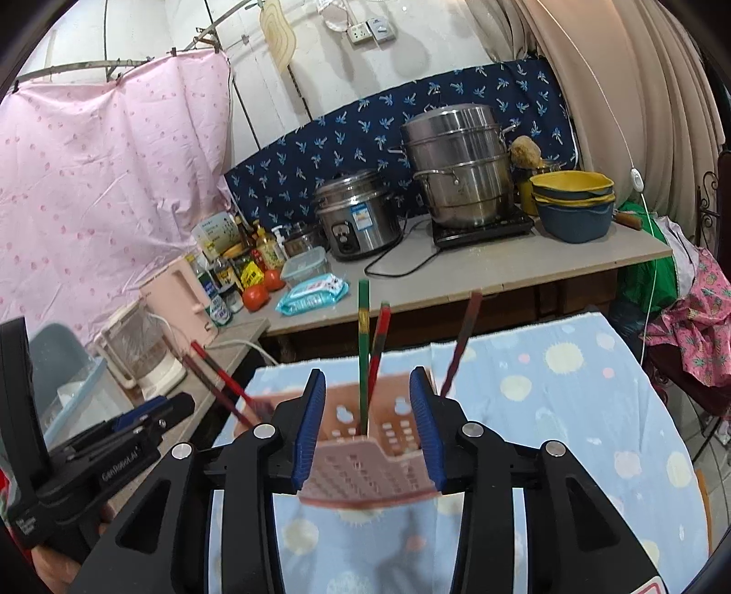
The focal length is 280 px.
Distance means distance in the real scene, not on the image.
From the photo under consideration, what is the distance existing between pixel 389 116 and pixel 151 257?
3.141ft

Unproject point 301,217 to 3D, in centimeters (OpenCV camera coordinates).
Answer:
(-29.2, -39.3, 118.0)

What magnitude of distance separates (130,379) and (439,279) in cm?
83.8

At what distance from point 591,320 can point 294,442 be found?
1.628ft

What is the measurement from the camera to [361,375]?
0.724 ft

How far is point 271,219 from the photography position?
1192mm

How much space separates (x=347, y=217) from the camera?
805 millimetres

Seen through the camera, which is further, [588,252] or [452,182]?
[452,182]

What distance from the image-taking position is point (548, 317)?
66.4cm

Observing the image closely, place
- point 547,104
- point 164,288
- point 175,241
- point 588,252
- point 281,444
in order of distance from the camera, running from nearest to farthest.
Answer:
point 281,444
point 588,252
point 164,288
point 547,104
point 175,241

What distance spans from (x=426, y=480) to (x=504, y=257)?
1.741 feet

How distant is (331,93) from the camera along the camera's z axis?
91.7 cm

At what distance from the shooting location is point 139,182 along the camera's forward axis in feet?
2.21

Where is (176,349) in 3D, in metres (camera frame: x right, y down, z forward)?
(-0.511, 0.113, 0.627)

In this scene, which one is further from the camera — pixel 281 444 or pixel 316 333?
pixel 316 333

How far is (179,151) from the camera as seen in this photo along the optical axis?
792 millimetres

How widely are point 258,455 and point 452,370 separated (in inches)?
7.20

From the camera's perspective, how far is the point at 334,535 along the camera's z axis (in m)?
0.23

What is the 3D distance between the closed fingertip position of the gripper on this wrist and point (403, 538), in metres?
0.22

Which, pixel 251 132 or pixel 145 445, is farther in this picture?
pixel 251 132

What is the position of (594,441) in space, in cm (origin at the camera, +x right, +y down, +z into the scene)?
(25.6, 15.2, 21.5)

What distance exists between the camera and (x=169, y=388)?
0.53 m

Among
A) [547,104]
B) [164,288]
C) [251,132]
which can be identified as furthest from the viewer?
[251,132]

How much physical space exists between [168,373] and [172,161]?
802 millimetres

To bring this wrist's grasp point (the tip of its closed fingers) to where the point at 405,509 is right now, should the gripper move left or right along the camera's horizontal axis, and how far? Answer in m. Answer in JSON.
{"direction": "right", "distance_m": 0.040}

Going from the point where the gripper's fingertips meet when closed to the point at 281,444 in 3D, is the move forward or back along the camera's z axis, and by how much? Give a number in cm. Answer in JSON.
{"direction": "back", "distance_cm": 5.6}

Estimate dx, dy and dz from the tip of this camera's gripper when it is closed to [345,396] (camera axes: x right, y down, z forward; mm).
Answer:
(-22, 47, 125)
